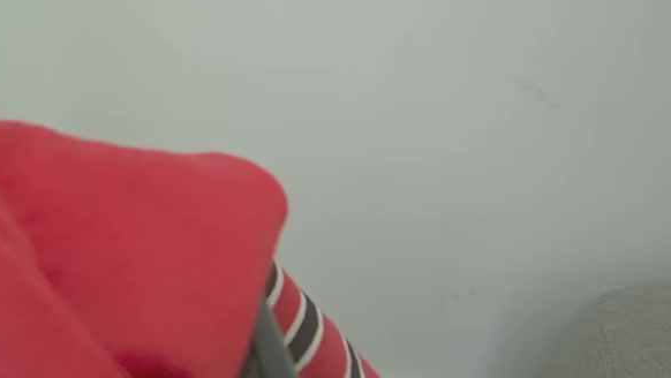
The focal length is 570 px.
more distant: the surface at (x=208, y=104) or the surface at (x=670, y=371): surface at (x=208, y=104)
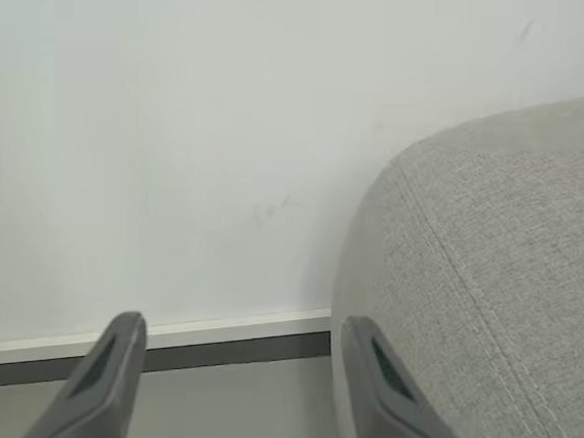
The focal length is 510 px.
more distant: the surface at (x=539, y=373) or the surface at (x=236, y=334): surface at (x=236, y=334)
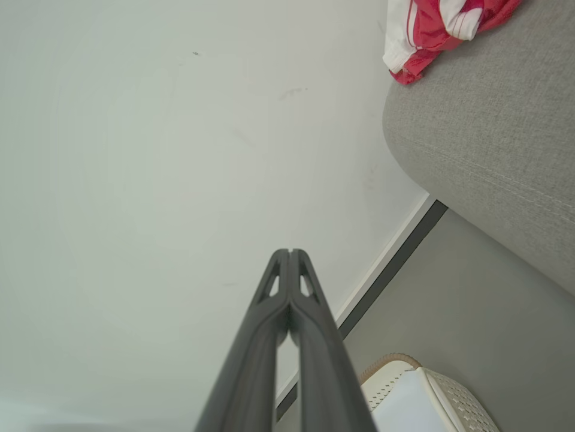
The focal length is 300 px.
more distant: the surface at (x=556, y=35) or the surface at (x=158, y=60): surface at (x=158, y=60)
